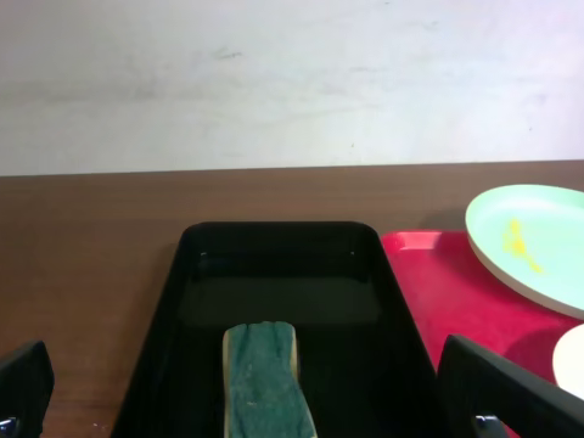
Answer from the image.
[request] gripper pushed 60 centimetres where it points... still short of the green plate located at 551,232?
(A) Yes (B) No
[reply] B
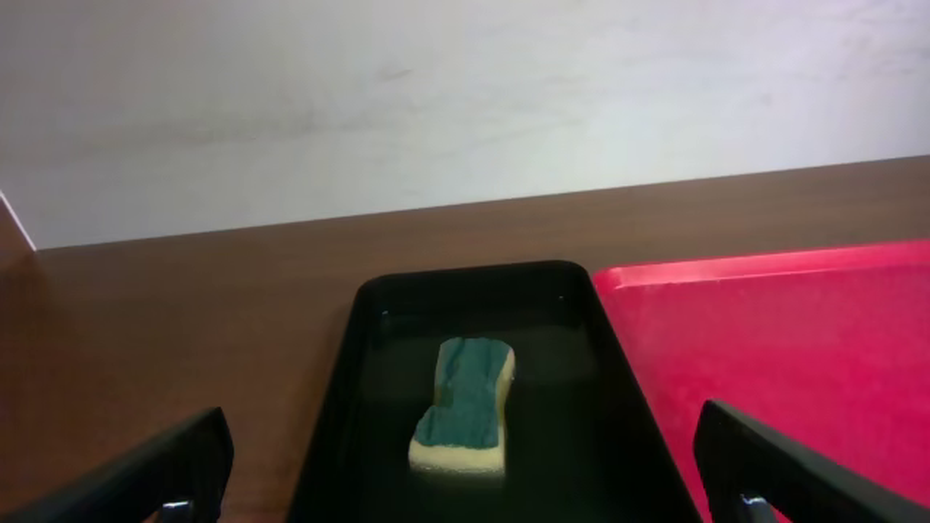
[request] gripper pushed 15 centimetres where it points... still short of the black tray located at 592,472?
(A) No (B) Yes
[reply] A
